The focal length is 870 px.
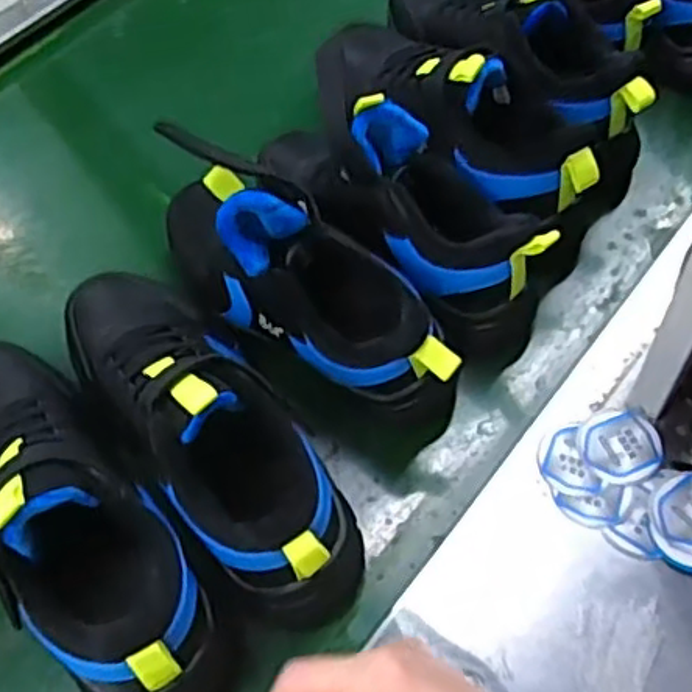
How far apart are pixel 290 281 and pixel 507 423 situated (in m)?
0.171

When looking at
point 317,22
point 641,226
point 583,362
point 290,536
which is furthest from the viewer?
point 317,22

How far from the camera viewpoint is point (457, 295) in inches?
22.86

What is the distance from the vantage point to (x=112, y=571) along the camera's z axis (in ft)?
1.549

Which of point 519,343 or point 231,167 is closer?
point 231,167

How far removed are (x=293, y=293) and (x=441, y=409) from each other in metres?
0.136

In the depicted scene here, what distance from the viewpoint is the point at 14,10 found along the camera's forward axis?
0.795m

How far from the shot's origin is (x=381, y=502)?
1.816 feet

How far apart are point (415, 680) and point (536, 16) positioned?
0.482 m

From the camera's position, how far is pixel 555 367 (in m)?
0.595

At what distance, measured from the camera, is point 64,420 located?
1.635 feet

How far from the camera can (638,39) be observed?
0.686 m

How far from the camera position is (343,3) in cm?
80.8

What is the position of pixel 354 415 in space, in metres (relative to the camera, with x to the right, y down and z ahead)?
(0.006, 0.046, 0.585)

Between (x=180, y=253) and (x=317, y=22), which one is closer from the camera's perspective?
(x=180, y=253)

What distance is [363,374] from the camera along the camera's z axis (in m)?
0.522

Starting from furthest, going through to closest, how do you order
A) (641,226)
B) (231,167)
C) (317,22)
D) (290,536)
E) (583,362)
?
1. (317,22)
2. (641,226)
3. (583,362)
4. (231,167)
5. (290,536)

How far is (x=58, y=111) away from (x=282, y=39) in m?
0.209

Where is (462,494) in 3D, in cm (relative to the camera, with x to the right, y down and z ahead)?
(7.3, 9.3, 55.1)

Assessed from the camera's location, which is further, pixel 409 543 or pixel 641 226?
pixel 641 226

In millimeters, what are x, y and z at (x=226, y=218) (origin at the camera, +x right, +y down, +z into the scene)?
(-69, -74, 507)

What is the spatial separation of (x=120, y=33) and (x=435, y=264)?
427 mm

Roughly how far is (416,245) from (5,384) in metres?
0.280
